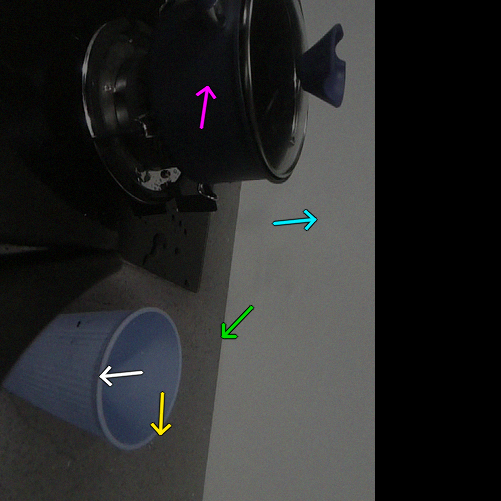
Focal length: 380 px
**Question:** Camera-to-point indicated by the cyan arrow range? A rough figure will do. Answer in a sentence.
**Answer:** The estimated depth of the point indicated by the cyan arrow from the camera is 57 cm.

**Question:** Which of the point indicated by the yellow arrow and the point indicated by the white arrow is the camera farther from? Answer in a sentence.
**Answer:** Of the point indicated by the yellow arrow and the point indicated by the white arrow, the one sitting further away is the point indicated by the yellow arrow.

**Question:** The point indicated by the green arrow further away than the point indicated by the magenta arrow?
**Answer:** yep

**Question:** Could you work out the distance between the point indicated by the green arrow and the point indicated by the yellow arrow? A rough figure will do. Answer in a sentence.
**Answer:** The point indicated by the yellow arrow lies at a distance from the point indicated by the green arrow of about 19 cm.

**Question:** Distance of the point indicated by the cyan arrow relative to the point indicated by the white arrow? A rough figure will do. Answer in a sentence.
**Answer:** Measured in 3D, the distance from the point indicated by the white arrow to the point indicated by the cyan arrow is 44 cm.

